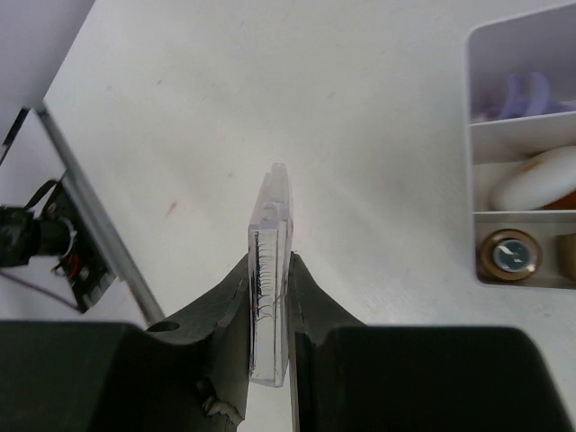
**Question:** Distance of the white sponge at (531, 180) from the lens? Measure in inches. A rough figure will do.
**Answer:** 8 inches.

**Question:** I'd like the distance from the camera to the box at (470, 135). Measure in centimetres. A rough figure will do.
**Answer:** 21 centimetres.

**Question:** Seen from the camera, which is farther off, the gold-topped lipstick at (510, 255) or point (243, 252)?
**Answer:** Point (243, 252).

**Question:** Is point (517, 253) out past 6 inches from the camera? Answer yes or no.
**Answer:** Yes.

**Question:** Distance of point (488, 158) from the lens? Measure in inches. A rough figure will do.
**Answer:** 10 inches.

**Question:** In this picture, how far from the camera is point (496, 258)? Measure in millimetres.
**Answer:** 211 millimetres.

